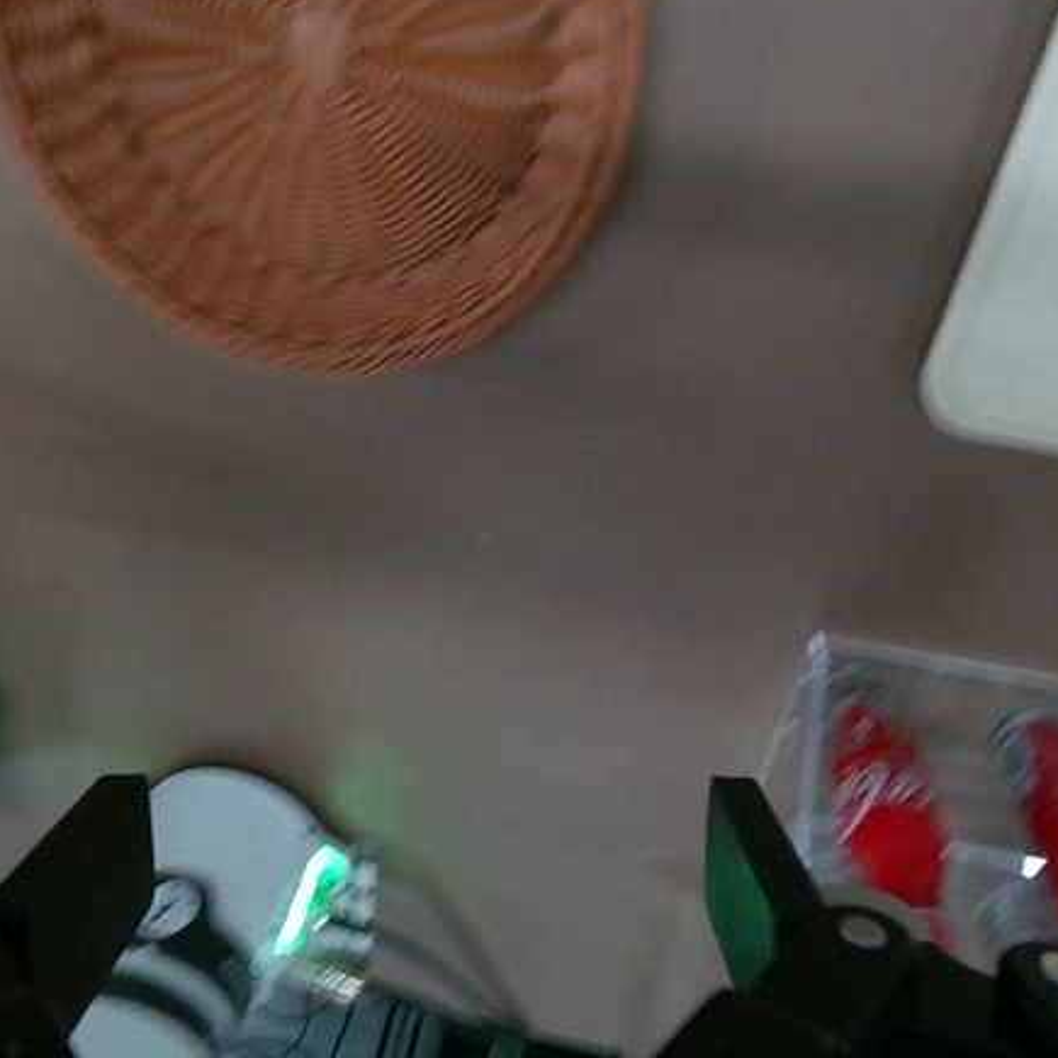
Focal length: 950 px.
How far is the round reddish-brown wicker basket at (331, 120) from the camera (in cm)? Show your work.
Physical size ≈ 28.1 cm
Edge pixels: (8, 132), (628, 132)
Size in pixels = 628 − 8 = 620 px
Distance from the camera = focal length × physical size / size in pixels = 950 × 28.1 / 620 = 43.1 cm
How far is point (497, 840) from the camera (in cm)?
69.5
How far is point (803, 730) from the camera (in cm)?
59.6
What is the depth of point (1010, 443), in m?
0.484
